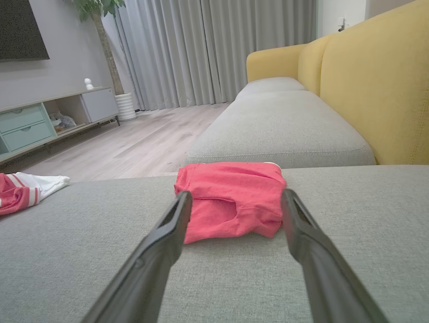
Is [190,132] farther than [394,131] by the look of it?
Yes

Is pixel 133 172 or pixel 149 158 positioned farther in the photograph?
pixel 149 158

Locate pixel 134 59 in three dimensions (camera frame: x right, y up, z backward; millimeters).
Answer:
(-1269, 1629, -3765)

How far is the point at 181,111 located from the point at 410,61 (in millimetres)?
3198

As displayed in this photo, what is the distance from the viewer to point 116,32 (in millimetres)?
3640

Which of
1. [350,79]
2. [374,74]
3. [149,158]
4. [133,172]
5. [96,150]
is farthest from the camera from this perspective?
[96,150]

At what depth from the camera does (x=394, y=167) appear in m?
0.382

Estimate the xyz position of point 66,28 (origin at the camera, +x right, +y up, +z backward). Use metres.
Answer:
(-1.732, 1.555, -2.790)

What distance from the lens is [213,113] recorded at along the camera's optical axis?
2.996 metres

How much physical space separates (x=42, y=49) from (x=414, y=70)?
10.060 ft

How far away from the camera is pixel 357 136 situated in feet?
1.997

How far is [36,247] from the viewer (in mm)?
298

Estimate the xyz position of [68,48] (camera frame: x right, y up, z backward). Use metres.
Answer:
(-1.721, 1.322, -2.798)

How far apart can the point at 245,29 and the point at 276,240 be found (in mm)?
3614

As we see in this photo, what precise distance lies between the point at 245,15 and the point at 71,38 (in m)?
2.249

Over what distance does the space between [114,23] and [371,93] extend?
13.236ft

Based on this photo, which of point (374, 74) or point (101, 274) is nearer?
point (101, 274)

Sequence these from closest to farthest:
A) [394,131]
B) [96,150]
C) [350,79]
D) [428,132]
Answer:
[428,132], [394,131], [350,79], [96,150]

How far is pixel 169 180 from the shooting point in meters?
0.445

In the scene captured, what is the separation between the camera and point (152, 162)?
1620mm

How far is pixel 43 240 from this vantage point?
1.017ft

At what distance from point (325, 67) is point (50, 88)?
2752mm

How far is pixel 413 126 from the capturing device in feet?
1.495
